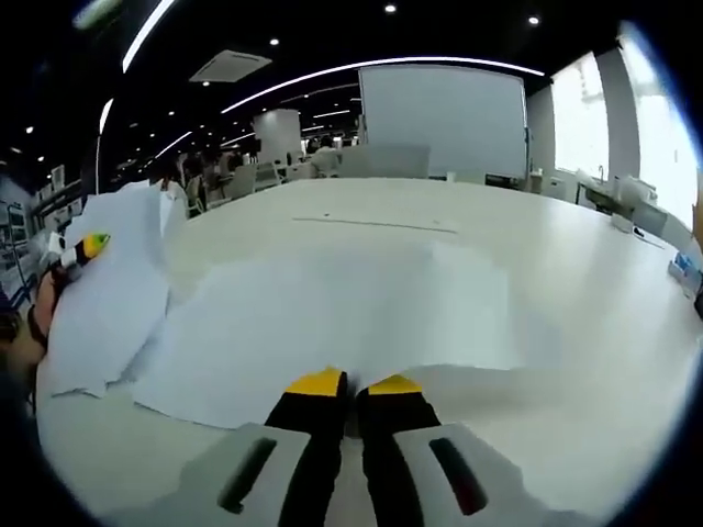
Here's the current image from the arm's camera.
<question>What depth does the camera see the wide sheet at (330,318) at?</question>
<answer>Around 16.6 cm.</answer>
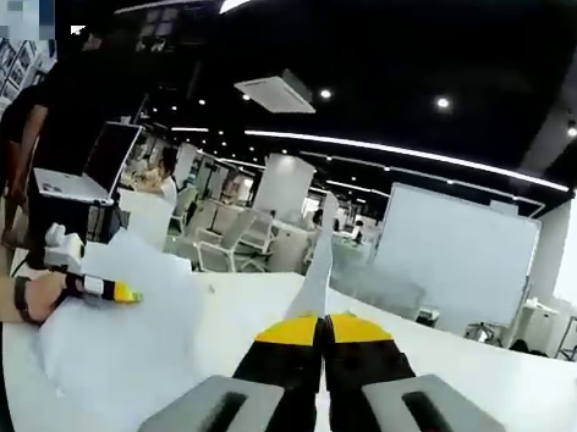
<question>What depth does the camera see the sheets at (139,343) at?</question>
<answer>Around 31.1 cm.</answer>
